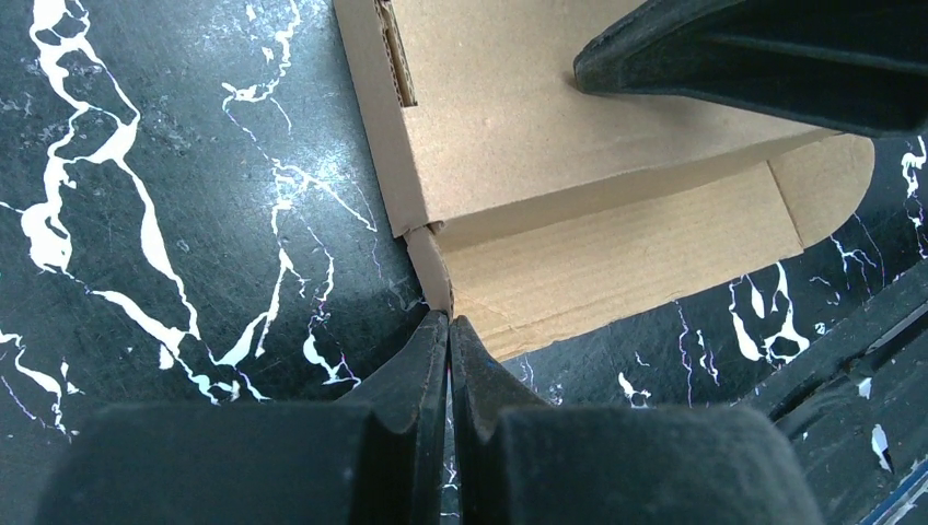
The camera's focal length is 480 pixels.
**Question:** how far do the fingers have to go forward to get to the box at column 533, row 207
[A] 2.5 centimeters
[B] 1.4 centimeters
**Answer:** [A]

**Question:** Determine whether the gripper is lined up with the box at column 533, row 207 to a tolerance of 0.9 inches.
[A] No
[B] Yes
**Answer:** [A]

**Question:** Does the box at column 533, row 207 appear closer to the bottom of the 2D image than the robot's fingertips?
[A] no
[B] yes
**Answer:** [A]

